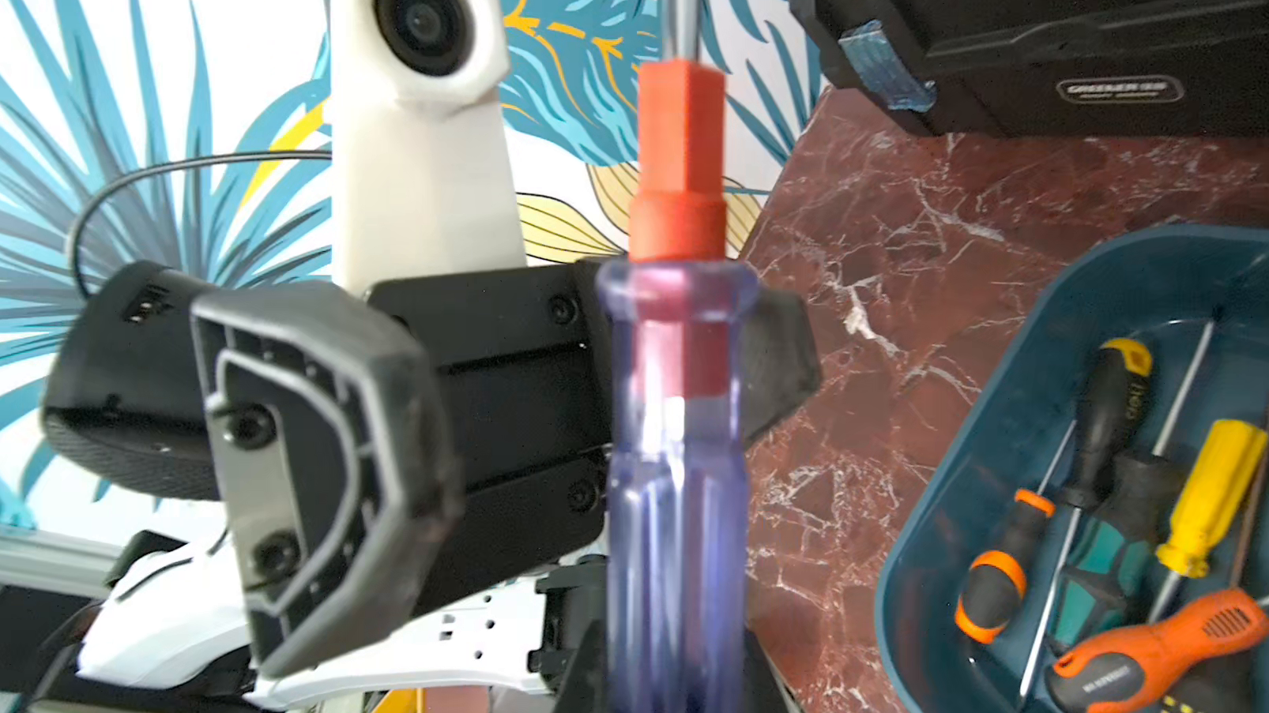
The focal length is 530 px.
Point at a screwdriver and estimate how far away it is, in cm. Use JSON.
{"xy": [1112, 400], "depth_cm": 26.8}
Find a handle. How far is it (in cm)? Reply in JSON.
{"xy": [1117, 669], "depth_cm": 22.0}
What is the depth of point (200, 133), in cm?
46.6
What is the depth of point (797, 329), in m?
0.083
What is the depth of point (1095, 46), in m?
0.264
